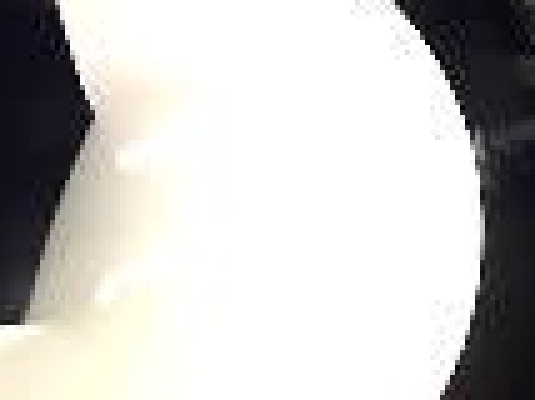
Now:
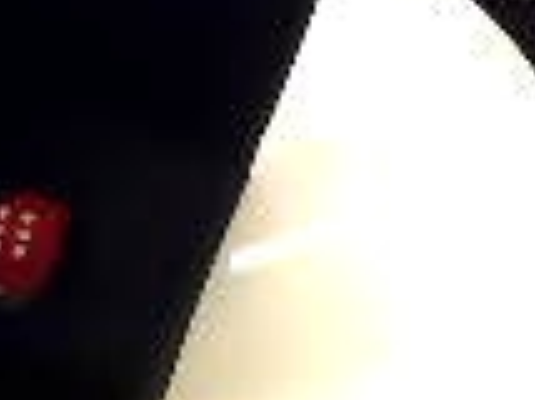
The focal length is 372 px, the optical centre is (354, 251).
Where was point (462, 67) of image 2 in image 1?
[302, 2]
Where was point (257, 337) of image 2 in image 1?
[99, 254]
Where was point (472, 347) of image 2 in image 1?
[321, 254]
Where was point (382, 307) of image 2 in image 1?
[216, 219]
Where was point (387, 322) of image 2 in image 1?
[223, 233]
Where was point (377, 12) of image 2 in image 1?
out of view
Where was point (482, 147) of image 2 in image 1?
[321, 68]
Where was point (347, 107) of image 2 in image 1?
[180, 50]
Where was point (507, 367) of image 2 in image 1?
[367, 274]
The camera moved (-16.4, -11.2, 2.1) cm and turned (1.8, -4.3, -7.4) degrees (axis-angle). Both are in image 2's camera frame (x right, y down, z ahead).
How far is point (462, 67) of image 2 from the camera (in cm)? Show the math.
Same point in image 1: (302, 2)
Lens distortion: too large to triangulate
Depth by eye: about 54.4 cm
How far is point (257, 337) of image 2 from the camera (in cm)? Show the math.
Same point in image 1: (99, 254)
Lens distortion: too large to triangulate
Depth by eye: about 38.2 cm
